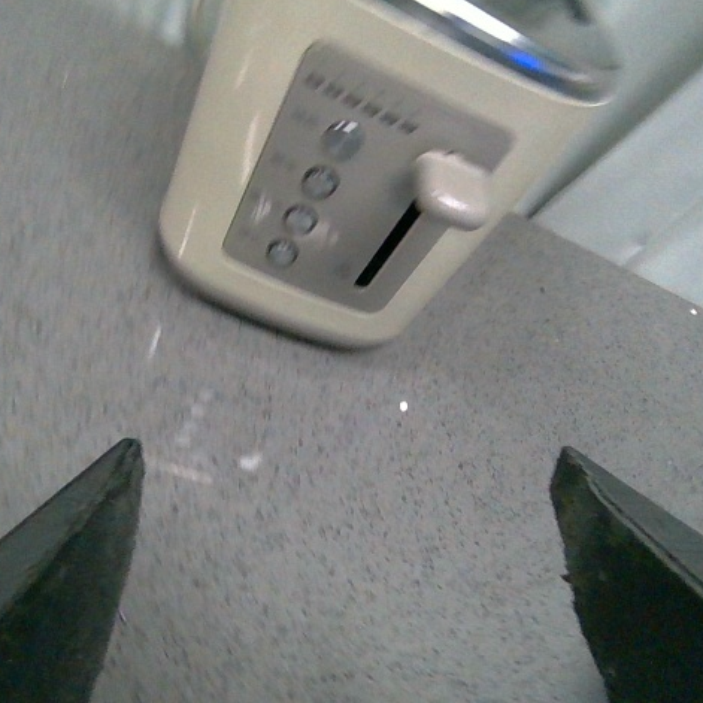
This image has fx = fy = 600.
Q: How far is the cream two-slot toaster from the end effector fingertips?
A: 15.5 centimetres
